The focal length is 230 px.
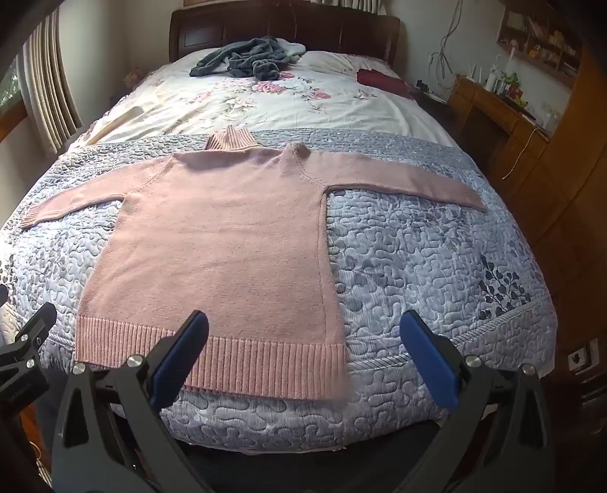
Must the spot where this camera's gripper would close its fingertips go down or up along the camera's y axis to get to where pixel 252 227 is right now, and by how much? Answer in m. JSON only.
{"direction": "up", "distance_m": 0.074}

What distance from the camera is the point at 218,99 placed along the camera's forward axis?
2.530 ft

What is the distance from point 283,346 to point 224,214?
0.27 meters

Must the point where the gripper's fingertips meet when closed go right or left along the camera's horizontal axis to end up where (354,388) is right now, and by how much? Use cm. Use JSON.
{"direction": "right", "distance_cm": 6.7}

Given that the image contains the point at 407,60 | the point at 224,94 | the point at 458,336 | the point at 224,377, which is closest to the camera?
the point at 224,377

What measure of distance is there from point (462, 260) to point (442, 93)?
2.19 metres

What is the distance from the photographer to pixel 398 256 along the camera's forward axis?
0.39 meters

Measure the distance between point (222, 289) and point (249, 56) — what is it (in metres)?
1.31

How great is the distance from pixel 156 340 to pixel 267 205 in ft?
1.02

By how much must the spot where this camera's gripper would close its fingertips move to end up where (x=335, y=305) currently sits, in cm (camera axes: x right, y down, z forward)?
(4.5, 4.5, 19.7)

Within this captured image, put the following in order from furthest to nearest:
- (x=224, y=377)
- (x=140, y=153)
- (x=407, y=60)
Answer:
(x=407, y=60)
(x=140, y=153)
(x=224, y=377)

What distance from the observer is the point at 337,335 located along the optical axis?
303 mm

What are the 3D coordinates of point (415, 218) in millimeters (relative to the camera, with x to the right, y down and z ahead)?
(229, -62, 438)

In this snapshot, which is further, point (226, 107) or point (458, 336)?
point (226, 107)

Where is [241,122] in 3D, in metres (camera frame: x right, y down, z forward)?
(-0.211, -0.423, 0.680)

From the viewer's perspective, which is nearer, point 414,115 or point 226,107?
point 226,107

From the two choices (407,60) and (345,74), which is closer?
(345,74)

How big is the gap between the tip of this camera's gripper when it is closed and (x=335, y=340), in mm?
196

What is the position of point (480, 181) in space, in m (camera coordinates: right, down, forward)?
(0.570, -0.216, 0.570)

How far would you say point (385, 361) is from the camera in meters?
0.29

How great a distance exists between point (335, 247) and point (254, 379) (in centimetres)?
23.9

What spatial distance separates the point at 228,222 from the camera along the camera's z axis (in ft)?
1.34

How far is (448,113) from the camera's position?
60.45 inches

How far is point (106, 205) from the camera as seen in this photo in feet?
1.30

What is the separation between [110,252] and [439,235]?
2.111 ft

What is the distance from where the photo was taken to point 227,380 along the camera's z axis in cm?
25.5

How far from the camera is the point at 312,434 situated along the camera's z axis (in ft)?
0.78
